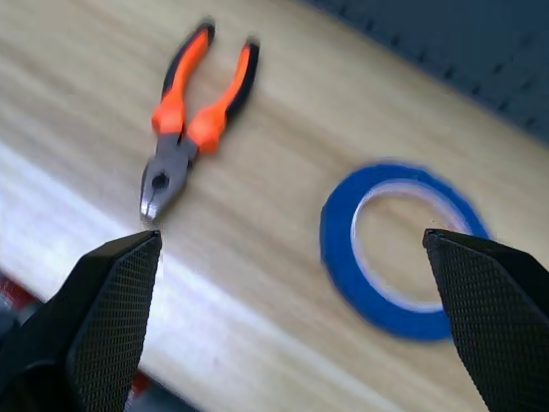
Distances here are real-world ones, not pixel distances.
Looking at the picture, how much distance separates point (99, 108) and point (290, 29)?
6.27 inches

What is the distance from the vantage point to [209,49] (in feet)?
0.918

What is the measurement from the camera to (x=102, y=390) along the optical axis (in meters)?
0.064

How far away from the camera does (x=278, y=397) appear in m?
0.197

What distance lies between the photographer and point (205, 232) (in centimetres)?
22.3

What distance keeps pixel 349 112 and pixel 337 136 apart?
0.025m

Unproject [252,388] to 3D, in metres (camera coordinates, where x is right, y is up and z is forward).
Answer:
(-0.011, -0.091, 0.196)

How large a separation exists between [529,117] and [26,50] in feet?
1.181

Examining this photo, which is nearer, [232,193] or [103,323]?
[103,323]

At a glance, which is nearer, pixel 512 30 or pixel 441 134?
pixel 512 30

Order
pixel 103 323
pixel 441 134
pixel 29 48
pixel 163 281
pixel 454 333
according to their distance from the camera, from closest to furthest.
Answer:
pixel 103 323, pixel 454 333, pixel 163 281, pixel 29 48, pixel 441 134

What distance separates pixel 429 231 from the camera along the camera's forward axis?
10.7 cm

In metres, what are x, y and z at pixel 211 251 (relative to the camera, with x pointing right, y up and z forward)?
(-0.036, -0.025, 0.220)

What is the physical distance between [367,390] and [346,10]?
0.265m

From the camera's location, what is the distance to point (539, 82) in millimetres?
279

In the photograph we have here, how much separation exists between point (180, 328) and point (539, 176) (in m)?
0.284

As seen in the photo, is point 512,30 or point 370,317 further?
point 512,30

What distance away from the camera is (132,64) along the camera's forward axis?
0.260 m

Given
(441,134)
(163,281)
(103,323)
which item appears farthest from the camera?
(441,134)

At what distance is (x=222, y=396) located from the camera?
19.1cm

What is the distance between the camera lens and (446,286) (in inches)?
3.80

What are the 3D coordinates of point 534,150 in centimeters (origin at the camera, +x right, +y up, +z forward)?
(20.4, 4.3, 31.7)

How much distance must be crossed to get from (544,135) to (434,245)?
0.271m
